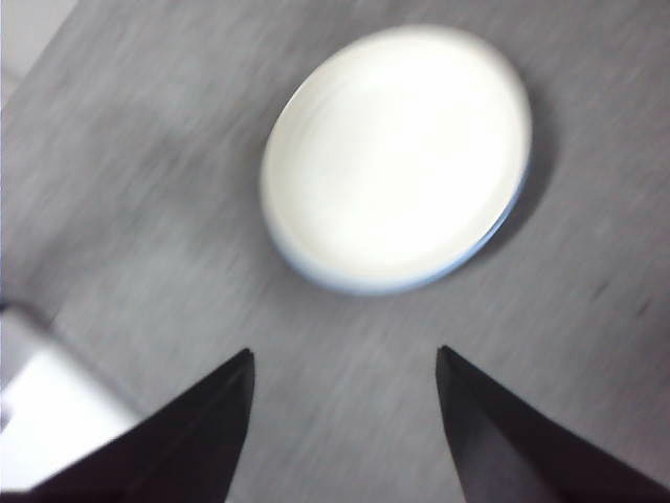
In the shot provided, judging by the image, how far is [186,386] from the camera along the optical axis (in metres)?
0.383

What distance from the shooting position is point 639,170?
0.301 m

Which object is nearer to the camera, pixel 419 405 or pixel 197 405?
pixel 197 405

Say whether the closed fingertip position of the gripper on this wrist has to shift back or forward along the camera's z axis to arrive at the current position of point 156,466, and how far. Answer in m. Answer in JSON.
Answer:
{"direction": "back", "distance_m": 0.051}

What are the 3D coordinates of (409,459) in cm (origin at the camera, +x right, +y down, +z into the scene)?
(4.2, 13.3, 30.0)

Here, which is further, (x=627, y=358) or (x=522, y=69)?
(x=522, y=69)

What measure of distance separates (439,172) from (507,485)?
0.288 meters

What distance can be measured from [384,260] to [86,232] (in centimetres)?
33.4

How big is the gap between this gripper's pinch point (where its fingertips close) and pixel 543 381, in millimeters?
205

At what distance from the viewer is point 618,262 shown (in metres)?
0.288

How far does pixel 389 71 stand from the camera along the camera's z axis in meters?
0.391

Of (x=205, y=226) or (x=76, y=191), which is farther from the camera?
(x=76, y=191)

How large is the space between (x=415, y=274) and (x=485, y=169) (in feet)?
0.295

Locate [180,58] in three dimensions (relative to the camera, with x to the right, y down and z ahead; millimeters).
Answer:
(-180, -212, 525)

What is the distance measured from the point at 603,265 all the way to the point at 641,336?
0.046 metres

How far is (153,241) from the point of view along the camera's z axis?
17.72 inches

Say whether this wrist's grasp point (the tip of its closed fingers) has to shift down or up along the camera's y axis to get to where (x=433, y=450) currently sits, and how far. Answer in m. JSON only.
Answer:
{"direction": "down", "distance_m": 0.095}

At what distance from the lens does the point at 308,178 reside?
1.300 feet

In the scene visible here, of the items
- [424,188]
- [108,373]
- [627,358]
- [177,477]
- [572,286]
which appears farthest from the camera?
[108,373]

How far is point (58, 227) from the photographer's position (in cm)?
51.2

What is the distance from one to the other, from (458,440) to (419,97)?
32.0 cm

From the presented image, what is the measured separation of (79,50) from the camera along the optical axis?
24.12 inches

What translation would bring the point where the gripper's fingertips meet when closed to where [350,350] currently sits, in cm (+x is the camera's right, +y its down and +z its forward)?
(0.4, 4.3, 21.6)

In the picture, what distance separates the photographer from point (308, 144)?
407 mm

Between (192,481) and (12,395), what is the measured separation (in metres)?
0.481

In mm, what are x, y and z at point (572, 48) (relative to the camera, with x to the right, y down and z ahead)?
(168, -148, 349)

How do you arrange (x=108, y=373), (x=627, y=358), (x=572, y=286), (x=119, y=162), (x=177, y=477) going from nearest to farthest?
(x=177, y=477) → (x=627, y=358) → (x=572, y=286) → (x=108, y=373) → (x=119, y=162)
